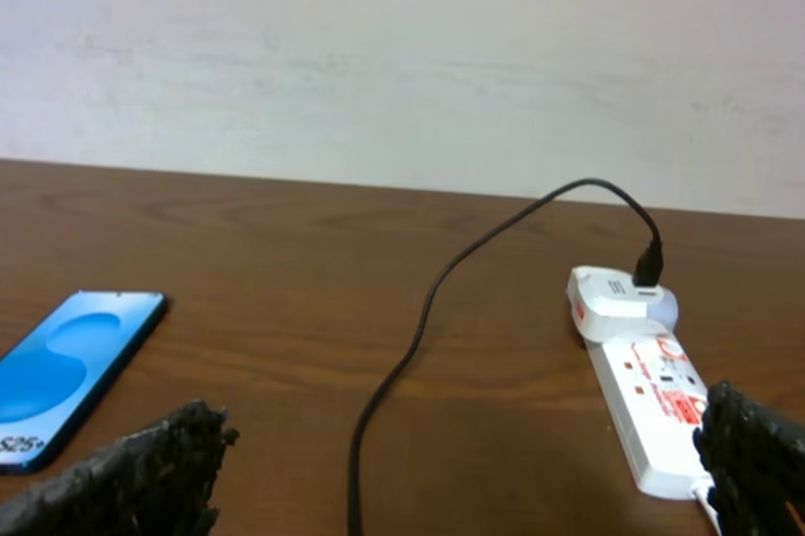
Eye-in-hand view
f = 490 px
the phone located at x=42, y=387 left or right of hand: left
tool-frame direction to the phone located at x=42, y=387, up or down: down
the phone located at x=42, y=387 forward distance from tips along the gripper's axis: 161 mm
